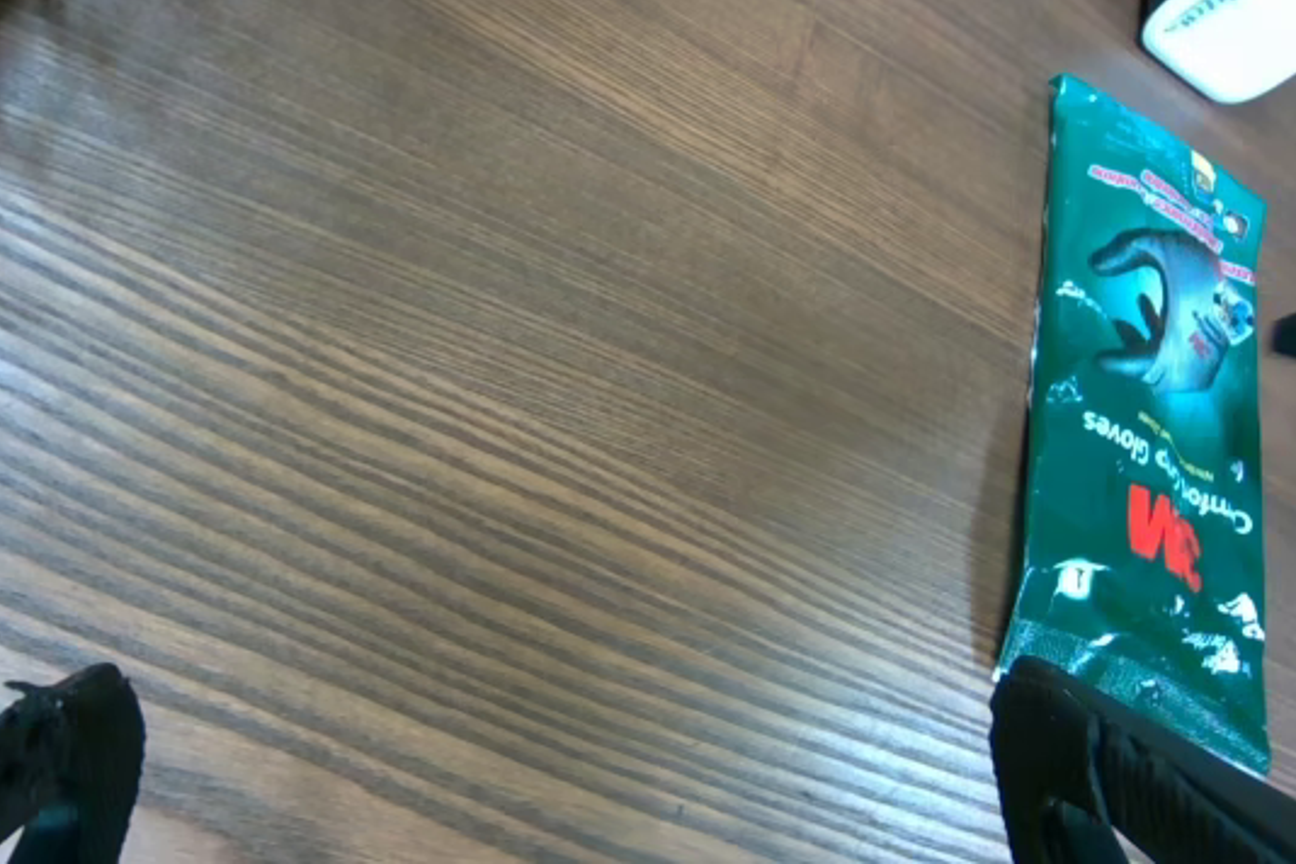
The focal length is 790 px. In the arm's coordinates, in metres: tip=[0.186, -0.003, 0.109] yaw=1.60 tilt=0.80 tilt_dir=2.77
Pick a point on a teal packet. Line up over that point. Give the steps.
Teal packet: pixel (1141, 581)
Spot straight below the gripper: (400, 670)
Offset right in the picture ≈ 0.294 m
Offset up in the picture ≈ 0.031 m
Picture right, in the arm's axes = (cos(yaw), sin(yaw)) = (cos(1.60), sin(1.60)) = (-0.029, 1.000)
Picture up, in the arm's axes = (-sin(yaw), cos(yaw)) = (-1.000, -0.029)
Move = offset right × picture right + offset up × picture up = 0.294 × (-0.029, 1.000) + 0.031 × (-1.000, -0.029) = (-0.040, 0.293) m
Target = tip + move = (0.186, -0.003) + (-0.040, 0.293) = (0.146, 0.290) m
Distance to move = √((-0.040)² + 0.293²) = 0.296 m
Lined up already (within 0.02 m)? 0.296 ≥ 0.02, so no
